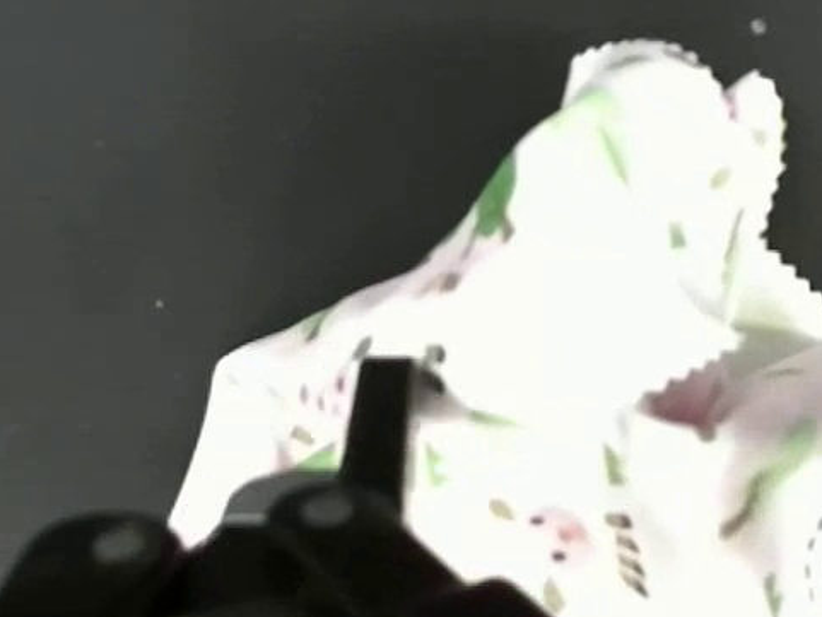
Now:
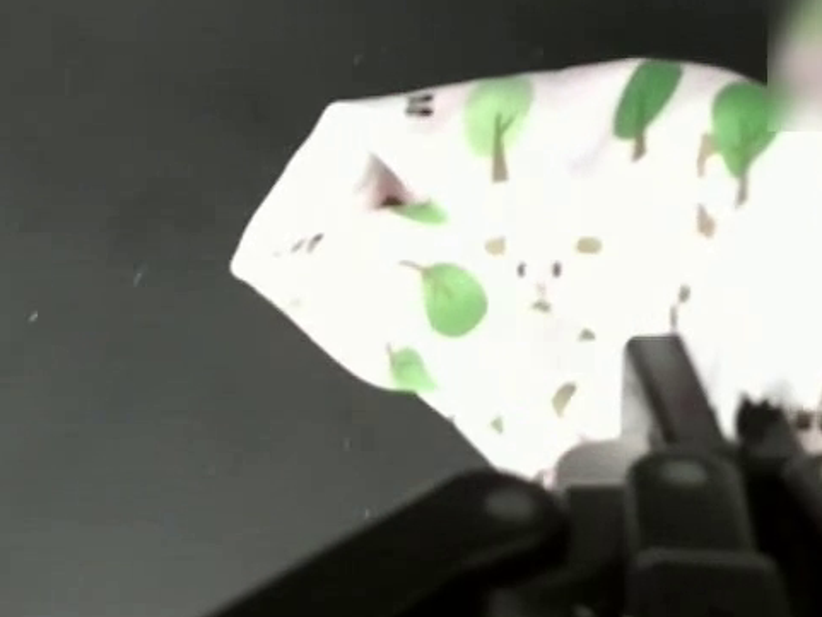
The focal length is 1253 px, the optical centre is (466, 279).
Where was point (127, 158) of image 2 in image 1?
[17, 522]
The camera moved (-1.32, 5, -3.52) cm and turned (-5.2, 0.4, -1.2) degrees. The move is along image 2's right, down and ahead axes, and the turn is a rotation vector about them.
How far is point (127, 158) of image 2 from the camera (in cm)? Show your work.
Same point in image 1: (17, 522)
Lens distortion: small
With the camera's turn undone = (17, 522) rotated by (5.2, -0.4, 1.2) degrees = (9, 397)
Shift in y = 397 - 158 = 239 px
Pixels from centre = 397 - 279 = 118 px
Depth = (focal length * move down - pixels from centre * move ahead) / shift = (1253 * 5 - 118 * (-3.52)) / 239 = (6265 - (-415.36)) / 239 = 6680.36 / 239 = 28.0 cm
